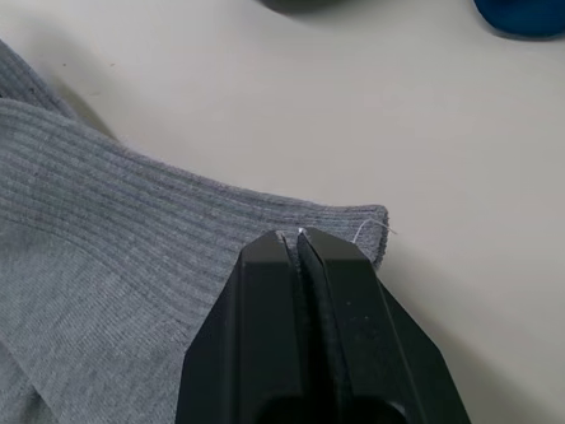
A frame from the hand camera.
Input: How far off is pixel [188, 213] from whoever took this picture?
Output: 14.2 centimeters or so.
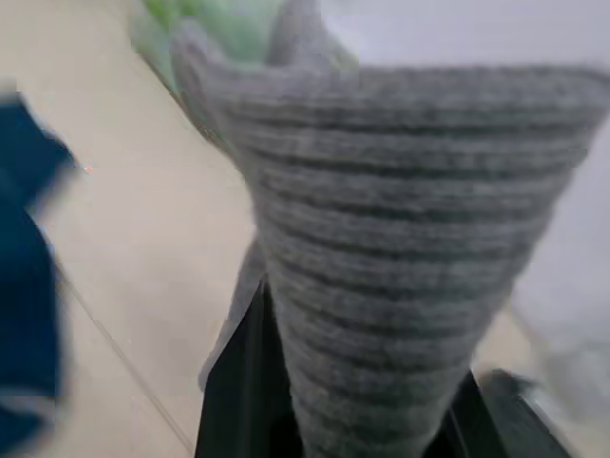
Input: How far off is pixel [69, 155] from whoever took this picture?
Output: 31.1 centimeters or so.
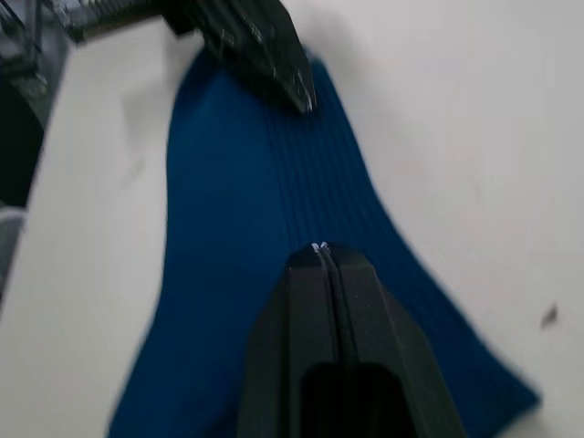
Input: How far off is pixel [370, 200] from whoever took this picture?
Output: 12.1 centimeters or so.
